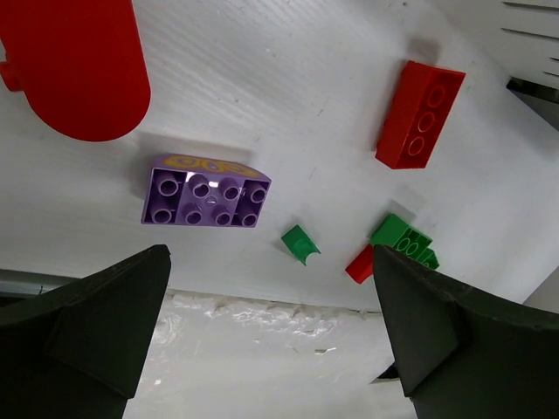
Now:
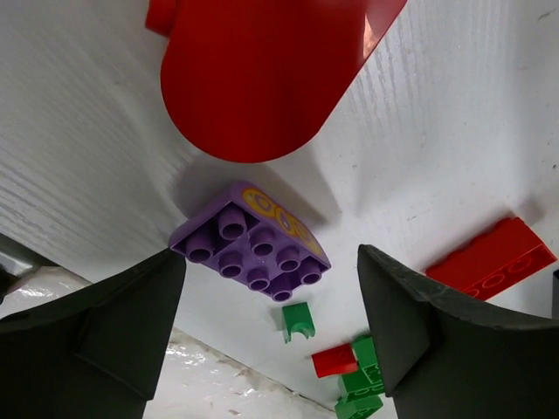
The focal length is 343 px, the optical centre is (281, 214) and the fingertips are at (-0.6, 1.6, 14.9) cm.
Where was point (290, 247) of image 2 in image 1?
[224, 180]
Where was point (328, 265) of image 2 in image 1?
[268, 180]
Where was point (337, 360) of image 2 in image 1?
[366, 262]
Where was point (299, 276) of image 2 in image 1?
[251, 199]
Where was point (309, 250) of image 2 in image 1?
[243, 176]
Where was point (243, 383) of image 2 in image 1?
[306, 320]
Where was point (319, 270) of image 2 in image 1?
[261, 186]
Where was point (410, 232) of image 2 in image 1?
[331, 124]
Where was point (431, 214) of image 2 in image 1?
[334, 100]
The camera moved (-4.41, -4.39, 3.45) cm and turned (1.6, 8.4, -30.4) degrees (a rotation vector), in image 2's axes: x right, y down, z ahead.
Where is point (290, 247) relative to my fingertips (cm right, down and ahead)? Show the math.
In image 1: (224, 180)
Lens distortion: small
Without the rotation = (224, 180) rotated by (-1.6, -8.4, 30.4) degrees = (197, 150)
Parallax in y = 150 - 247 = -97 px
Pixels from centre = 150 - 214 = -64 px
Depth = (focal length · move down - pixels from centre · move ahead) / parallax = (343 · (-4.39) - (-64) · 3.45) / (-97) = (-1505.77 - (-220.8)) / (-97) = -1284.97 / (-97) = 13.2 cm
Right of the camera = (x - centre x) · depth / focal length = (290 - 281) · 13.2 / 343 = 0.3 cm
Down from the camera = (y - centre y) · depth / focal length = (247 - 214) · 13.2 / 343 = 1.3 cm
Offset = (right, down, depth) - fingertips = (0.3, 1.3, 13.2) - (-0.6, 1.6, 14.9) = (0.9, -0.3, -1.7) cm
Is that point where the fingertips would close? maybe
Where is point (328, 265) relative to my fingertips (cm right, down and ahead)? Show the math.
In image 1: (268, 180)
Lens distortion: small
Without the rotation = (268, 180) rotated by (-1.6, -8.4, 30.4) degrees = (236, 174)
Parallax in x = 236 - 328 = -92 px
Pixels from centre = 236 - 281 = -45 px
Depth = (focal length · move right - pixels from centre · move ahead) / parallax = (343 · (-4.41) - (-45) · 3.45) / (-92) = (-1512.63 - (-155.25)) / (-92) = -1357.38 / (-92) = 14.8 cm
Right of the camera = (x - centre x) · depth / focal length = (328 - 281) · 14.8 / 343 = 2.0 cm
Down from the camera = (y - centre y) · depth / focal length = (265 - 214) · 14.8 / 343 = 2.2 cm
Offset = (right, down, depth) - fingertips = (2.0, 2.2, 14.8) - (-0.6, 1.6, 14.9) = (2.6, 0.6, -0.1) cm
Is that point where the fingertips would close? maybe
